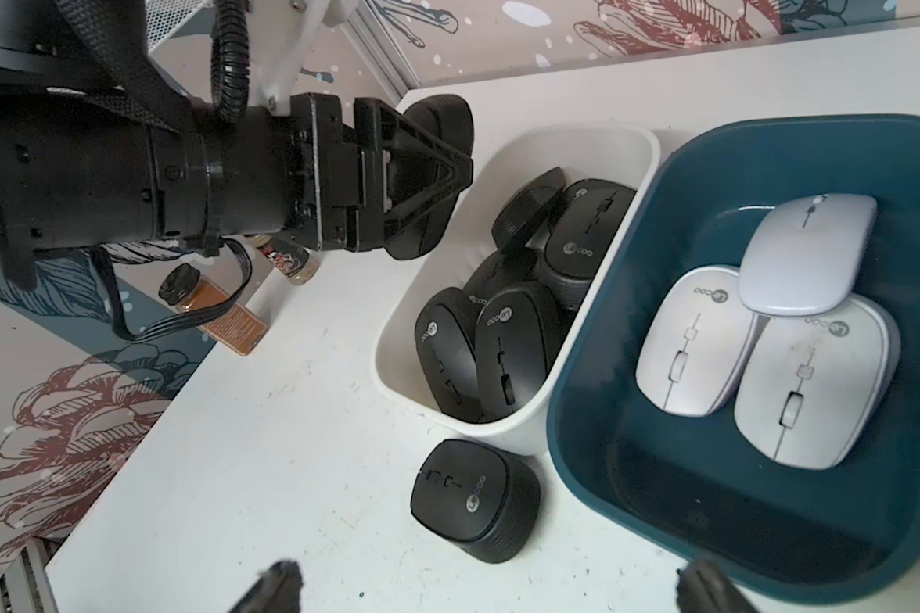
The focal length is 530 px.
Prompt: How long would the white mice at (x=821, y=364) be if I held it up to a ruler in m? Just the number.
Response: 0.090

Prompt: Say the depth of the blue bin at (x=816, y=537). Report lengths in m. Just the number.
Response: 0.247

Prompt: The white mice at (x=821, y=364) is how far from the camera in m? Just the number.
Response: 0.263

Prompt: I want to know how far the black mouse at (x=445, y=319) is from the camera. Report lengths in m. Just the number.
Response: 0.381

